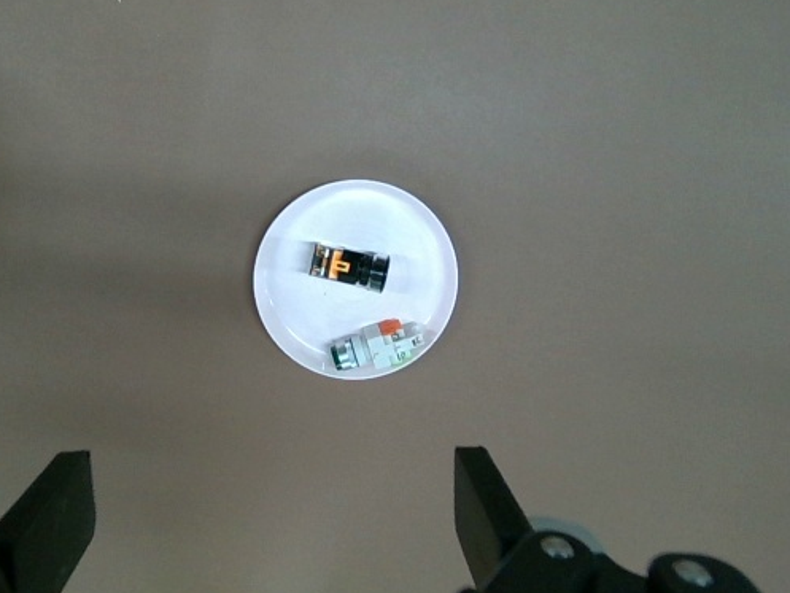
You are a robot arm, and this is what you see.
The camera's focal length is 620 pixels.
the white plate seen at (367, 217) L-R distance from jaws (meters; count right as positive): +0.064
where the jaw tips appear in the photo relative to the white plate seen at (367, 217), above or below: below
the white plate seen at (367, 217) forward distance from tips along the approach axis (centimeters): 40.1
